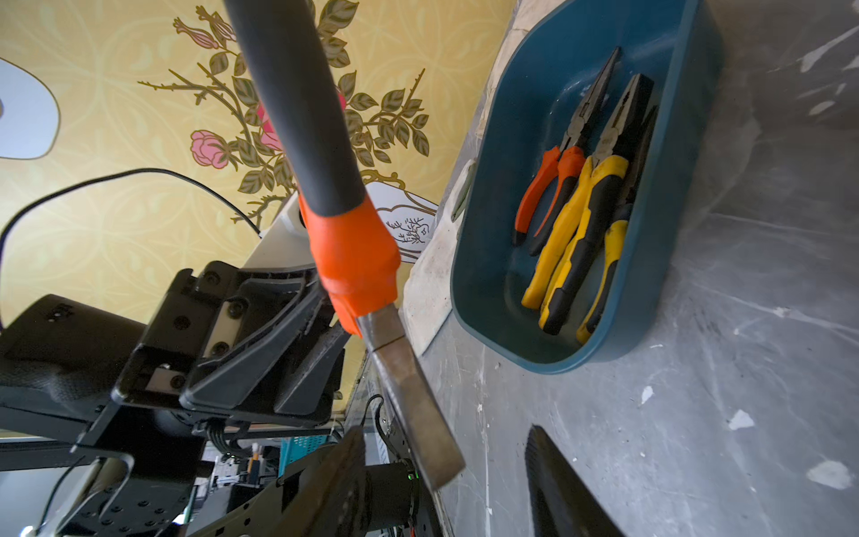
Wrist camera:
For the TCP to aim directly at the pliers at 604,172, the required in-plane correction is 11.5 cm right and 5.0 cm up.
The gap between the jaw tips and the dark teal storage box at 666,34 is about 28.0 cm.
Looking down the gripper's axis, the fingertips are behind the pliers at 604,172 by 15.8 cm.
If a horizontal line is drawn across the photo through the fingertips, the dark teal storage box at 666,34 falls above it.
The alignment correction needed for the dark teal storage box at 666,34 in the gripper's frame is 15.6 cm right and 13.1 cm up.
